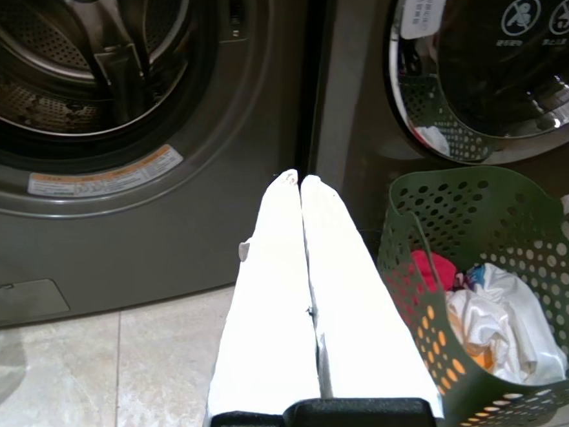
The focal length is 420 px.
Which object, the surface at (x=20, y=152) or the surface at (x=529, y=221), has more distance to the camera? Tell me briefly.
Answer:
The farther one is the surface at (x=529, y=221).
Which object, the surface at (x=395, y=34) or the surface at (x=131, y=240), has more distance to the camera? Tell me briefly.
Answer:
The farther one is the surface at (x=131, y=240).
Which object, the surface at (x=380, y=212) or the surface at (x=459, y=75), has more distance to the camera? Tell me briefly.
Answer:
The farther one is the surface at (x=380, y=212).
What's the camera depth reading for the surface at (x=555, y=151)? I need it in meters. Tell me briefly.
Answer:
0.823 metres from the camera.
